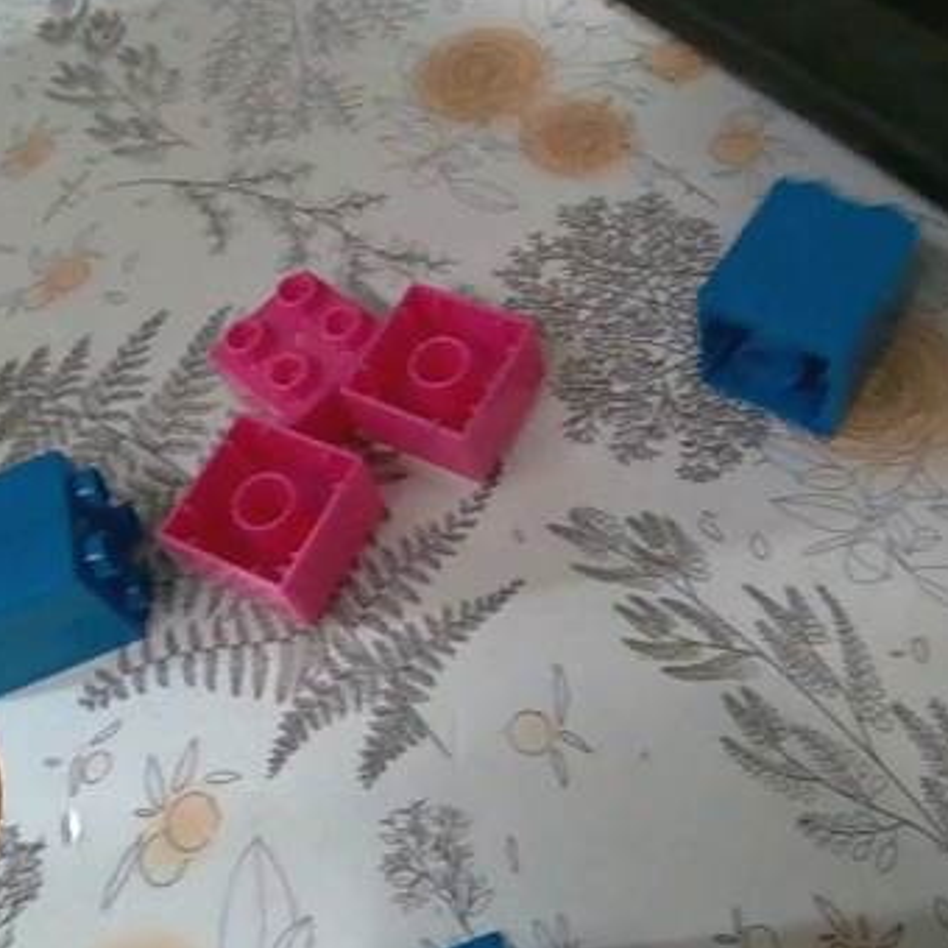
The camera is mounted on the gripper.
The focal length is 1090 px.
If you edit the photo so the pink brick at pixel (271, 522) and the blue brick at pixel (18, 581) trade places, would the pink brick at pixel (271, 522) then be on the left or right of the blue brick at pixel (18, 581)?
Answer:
left
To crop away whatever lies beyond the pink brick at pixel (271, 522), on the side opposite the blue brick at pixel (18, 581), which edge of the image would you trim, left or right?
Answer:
right
